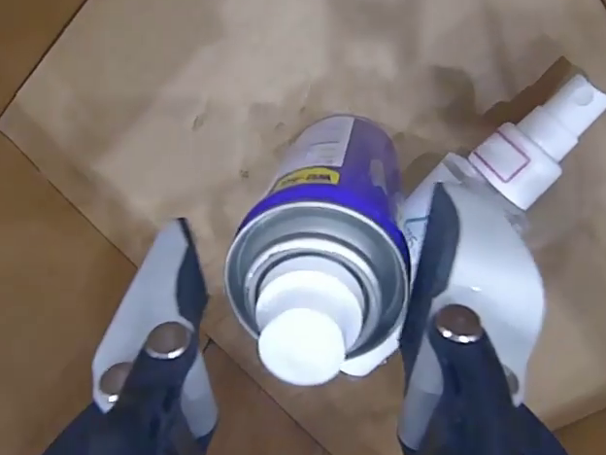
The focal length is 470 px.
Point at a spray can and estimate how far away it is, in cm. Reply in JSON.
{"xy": [316, 272], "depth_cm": 9.1}
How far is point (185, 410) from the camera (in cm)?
8.3
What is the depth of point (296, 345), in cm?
8.5
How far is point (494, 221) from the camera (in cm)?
9.9
